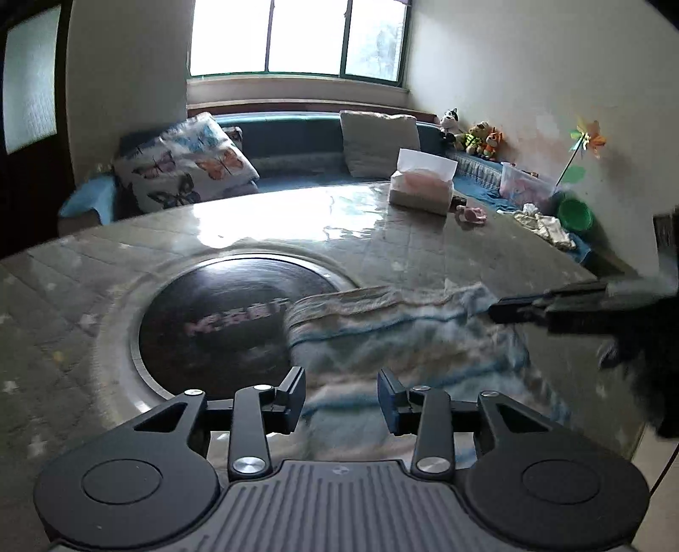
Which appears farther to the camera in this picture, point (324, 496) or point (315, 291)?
point (315, 291)

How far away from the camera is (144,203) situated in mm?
1174

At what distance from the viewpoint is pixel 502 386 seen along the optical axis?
0.741ft

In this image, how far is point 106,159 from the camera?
1335 mm

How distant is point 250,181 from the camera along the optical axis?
147.9 centimetres

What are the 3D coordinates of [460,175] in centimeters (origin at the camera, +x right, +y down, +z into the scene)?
(89.3, -92.1, 215.3)

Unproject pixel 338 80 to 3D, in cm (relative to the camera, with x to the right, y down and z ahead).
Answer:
(-3.5, -188.9, 229.2)

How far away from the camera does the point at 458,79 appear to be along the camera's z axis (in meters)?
2.051

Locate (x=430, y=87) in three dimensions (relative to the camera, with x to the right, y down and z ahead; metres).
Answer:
(0.809, -1.922, 2.353)

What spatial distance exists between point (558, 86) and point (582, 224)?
94.6 cm

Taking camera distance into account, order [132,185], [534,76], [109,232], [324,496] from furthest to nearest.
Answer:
[534,76] > [132,185] > [109,232] > [324,496]

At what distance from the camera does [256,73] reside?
81.28 inches

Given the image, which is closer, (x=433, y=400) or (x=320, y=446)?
(x=433, y=400)

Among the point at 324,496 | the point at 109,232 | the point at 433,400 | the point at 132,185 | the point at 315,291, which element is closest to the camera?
the point at 324,496

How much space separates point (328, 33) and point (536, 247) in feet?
9.049

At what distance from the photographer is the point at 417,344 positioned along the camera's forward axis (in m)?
0.253

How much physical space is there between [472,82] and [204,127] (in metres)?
2.048

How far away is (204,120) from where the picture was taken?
4.503ft

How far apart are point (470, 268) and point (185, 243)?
1.368ft

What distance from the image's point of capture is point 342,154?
6.385 feet

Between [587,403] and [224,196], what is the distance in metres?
1.541

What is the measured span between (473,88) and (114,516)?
281.1 cm

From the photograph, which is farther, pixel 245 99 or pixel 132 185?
pixel 245 99
